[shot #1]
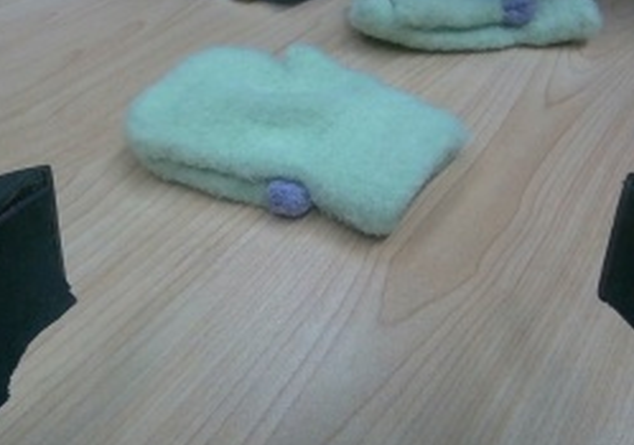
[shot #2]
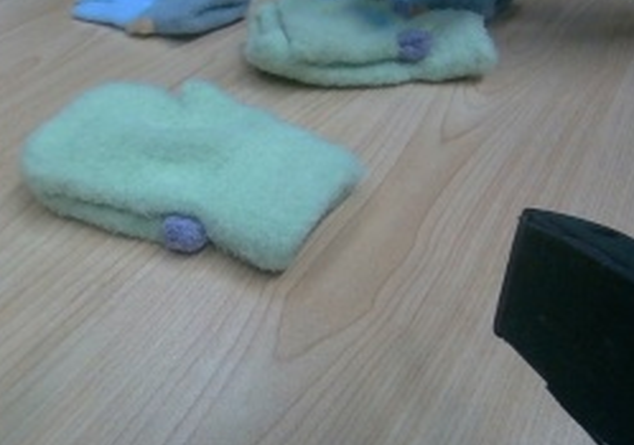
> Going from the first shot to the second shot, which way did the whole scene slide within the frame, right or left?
Left
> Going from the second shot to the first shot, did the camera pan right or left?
Left
